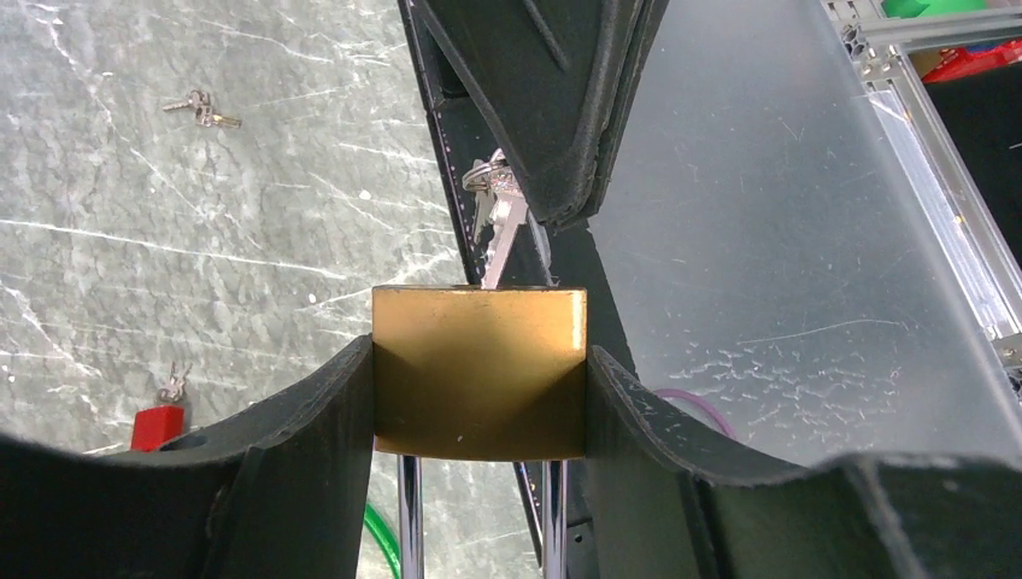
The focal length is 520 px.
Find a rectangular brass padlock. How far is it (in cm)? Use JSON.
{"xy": [477, 349], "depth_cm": 13.1}
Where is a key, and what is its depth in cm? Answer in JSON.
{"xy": [197, 99], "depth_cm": 48.1}
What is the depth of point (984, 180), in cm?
69.3
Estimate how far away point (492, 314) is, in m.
0.131
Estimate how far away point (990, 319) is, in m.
0.545
